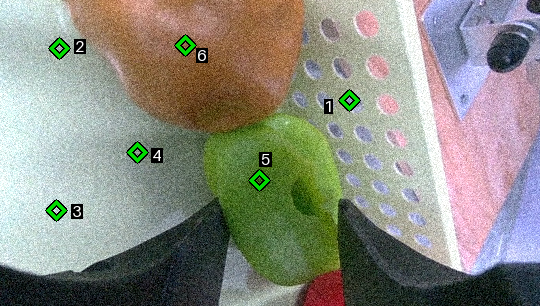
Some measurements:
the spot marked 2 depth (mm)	119
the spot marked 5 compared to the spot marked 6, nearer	spot marked 6
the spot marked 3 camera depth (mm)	128
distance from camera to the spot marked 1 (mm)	128
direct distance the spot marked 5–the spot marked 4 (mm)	52
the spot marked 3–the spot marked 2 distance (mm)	57
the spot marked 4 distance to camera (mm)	140
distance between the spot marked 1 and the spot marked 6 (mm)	64
